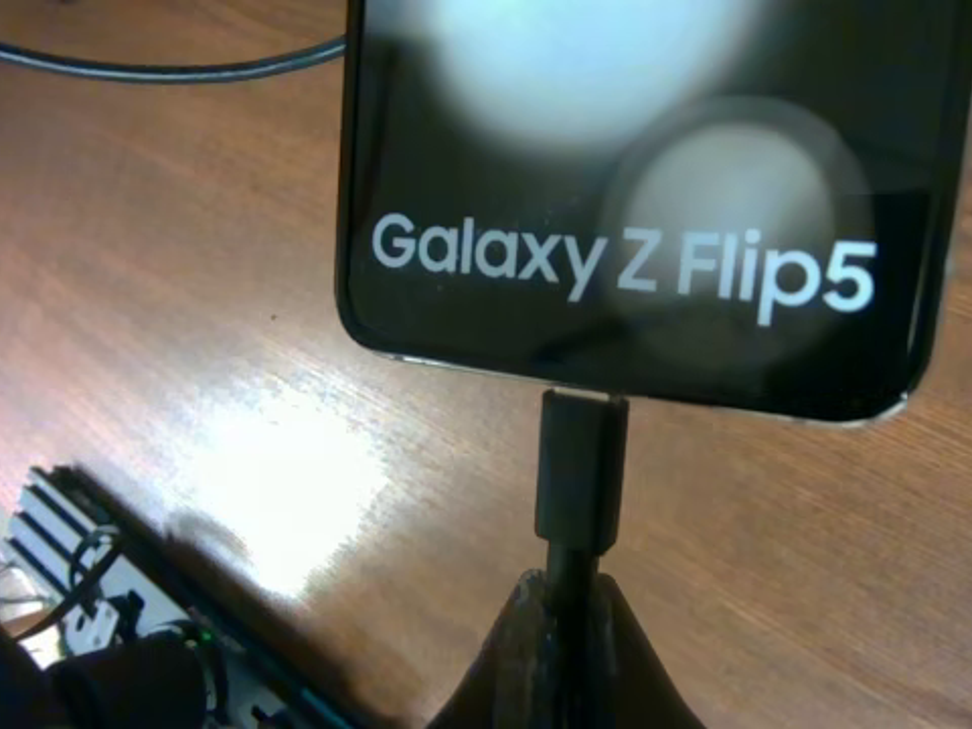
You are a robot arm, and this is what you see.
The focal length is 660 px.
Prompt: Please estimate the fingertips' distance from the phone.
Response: 6.1cm

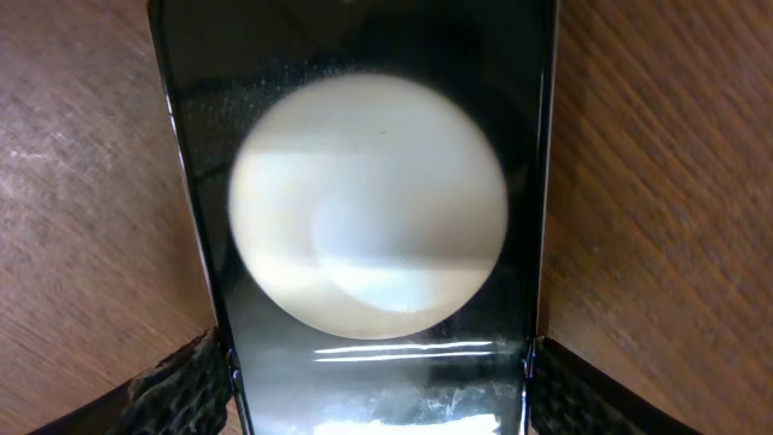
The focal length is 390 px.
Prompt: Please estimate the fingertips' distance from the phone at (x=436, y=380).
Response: 1.4cm

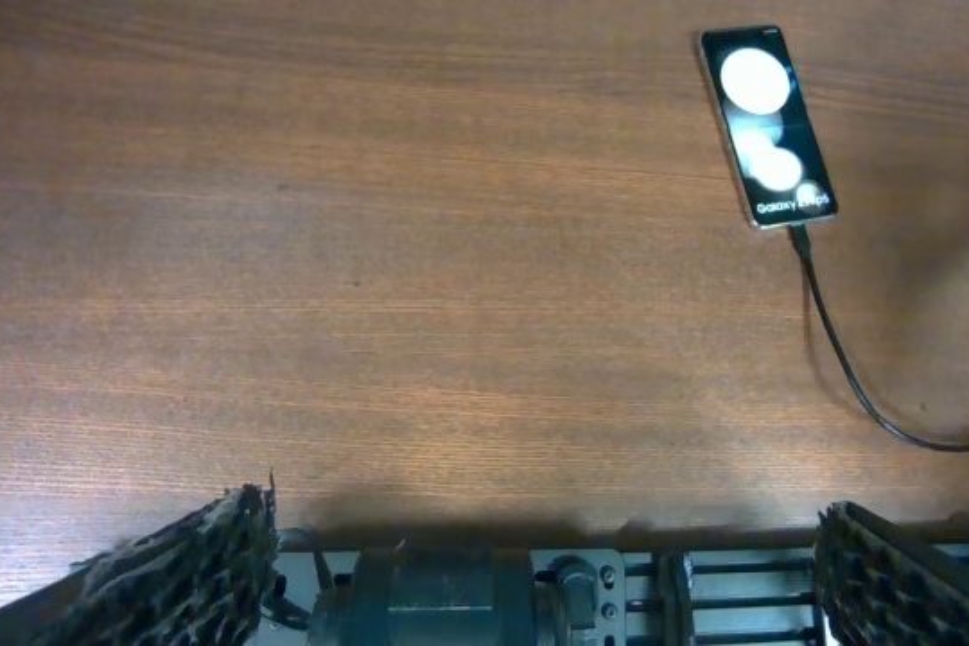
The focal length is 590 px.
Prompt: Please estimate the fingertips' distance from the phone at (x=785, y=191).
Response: 40.1cm

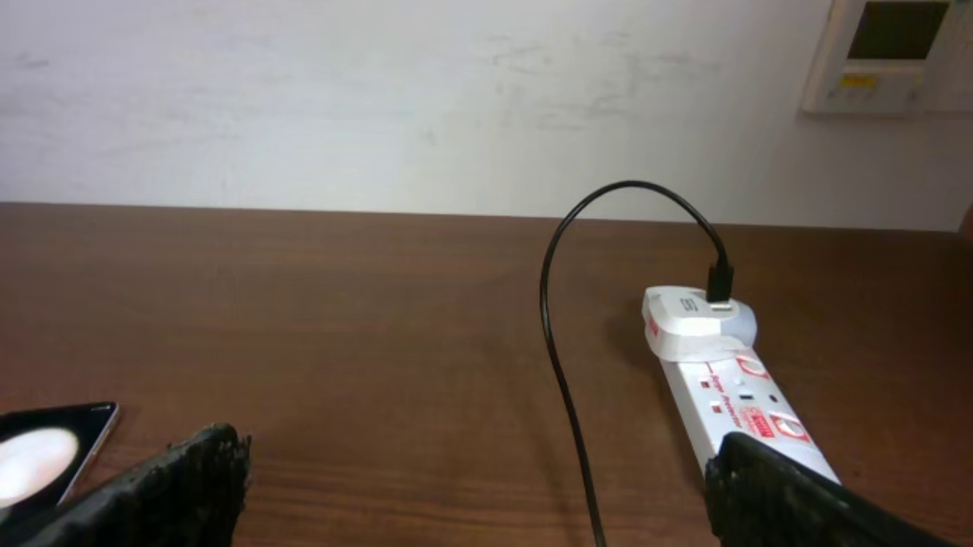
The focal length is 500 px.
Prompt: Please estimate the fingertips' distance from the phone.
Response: 33.7cm

